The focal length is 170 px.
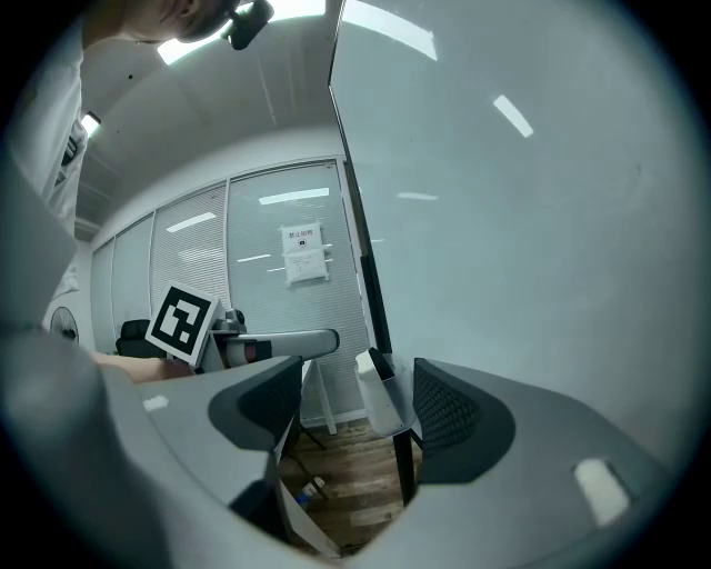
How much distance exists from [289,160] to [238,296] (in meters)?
1.280

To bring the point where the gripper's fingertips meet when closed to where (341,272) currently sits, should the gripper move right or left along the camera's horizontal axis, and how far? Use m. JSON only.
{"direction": "left", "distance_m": 0.104}

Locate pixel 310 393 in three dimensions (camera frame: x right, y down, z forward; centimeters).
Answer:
(-35.7, 88.9, 114.7)

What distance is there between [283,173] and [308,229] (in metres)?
0.623

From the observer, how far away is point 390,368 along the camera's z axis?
0.649ft

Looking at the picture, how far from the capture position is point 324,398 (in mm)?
1070

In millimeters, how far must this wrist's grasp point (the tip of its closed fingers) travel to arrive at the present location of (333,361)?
1261

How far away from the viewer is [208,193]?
3.953 ft

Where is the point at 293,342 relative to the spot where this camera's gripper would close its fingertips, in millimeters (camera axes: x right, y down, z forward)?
(-50, 5, 38)

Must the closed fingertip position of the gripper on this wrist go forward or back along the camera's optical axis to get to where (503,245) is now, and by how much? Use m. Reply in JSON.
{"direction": "back", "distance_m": 0.032}

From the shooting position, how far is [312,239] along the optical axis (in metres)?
1.273

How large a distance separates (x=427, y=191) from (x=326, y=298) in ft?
3.878

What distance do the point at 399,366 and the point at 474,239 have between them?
0.194 metres

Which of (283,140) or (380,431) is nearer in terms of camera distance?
(380,431)

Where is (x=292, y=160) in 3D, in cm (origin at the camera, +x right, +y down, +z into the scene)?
(-58.1, -110.3, 129.8)

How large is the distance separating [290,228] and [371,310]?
120.8 cm

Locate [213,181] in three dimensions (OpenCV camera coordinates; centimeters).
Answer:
(-138.4, -96.4, 120.0)

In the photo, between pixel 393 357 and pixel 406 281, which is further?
pixel 393 357

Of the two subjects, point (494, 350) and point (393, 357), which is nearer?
point (494, 350)

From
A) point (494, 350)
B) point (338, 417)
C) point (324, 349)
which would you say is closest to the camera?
point (494, 350)

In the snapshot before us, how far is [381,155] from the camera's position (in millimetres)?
180

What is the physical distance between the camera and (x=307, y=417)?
112.6 cm

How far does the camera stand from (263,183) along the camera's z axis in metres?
1.272

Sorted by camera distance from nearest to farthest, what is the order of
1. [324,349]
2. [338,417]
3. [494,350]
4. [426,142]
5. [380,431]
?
[494,350]
[426,142]
[324,349]
[380,431]
[338,417]

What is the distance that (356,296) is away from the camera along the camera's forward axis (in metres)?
1.284

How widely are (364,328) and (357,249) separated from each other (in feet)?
2.035

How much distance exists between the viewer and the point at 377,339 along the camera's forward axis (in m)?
0.287
